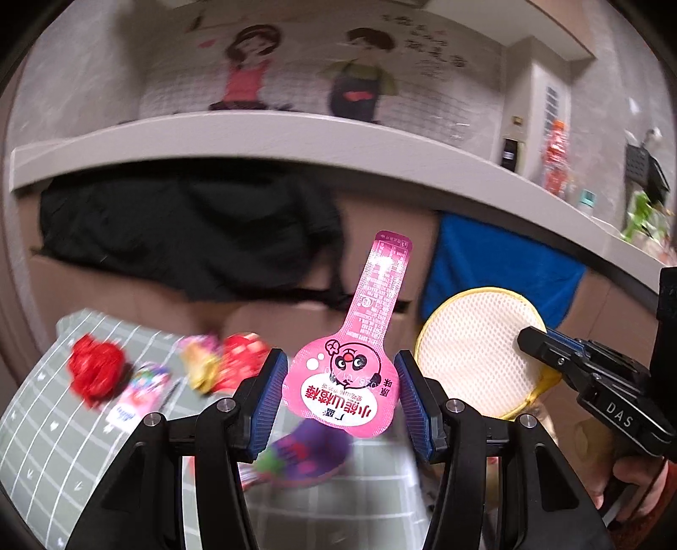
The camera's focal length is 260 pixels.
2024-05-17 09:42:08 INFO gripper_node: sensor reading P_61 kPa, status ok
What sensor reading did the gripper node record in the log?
P_61 kPa

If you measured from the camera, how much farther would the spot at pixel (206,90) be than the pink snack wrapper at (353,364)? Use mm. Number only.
517

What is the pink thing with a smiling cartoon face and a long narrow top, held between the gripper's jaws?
A packaged snack on a stick

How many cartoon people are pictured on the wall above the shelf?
There are two cartoon people on the wall.

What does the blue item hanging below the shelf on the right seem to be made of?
Fabric

